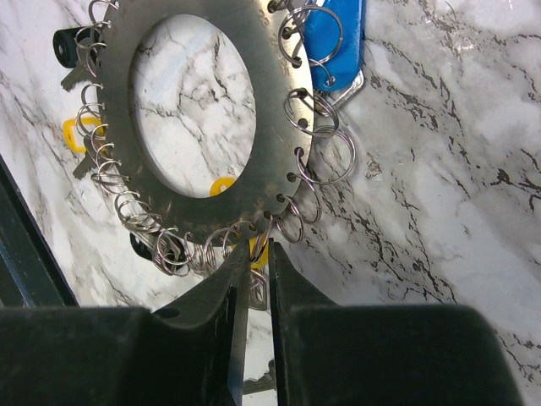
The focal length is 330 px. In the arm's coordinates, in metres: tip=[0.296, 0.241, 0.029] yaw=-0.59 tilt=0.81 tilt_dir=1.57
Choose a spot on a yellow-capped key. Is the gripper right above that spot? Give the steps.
Yellow-capped key: at (224, 182)
Going straight down, the gripper lands at: (274, 239)
Gap right in the picture ≈ -0.029 m
Gap up in the picture ≈ 0.027 m
Picture right, in the arm's axes = (cos(yaw), sin(yaw)) = (cos(-0.59), sin(-0.59)) = (0.831, -0.556)
Picture up, in the arm's axes = (-sin(yaw), cos(yaw)) = (0.556, 0.831)
Move = gap right * picture right + gap up * picture up = -0.029 * (0.831, -0.556) + 0.027 * (0.556, 0.831) = (-0.009, 0.039) m
Target = tip + move = (0.296, 0.241) + (-0.009, 0.039) = (0.287, 0.280) m
Length of the move = sqrt((-0.009)^2 + 0.039^2) = 0.040 m
Lined up (within 0.02 m)? 0.040 >= 0.02, so no
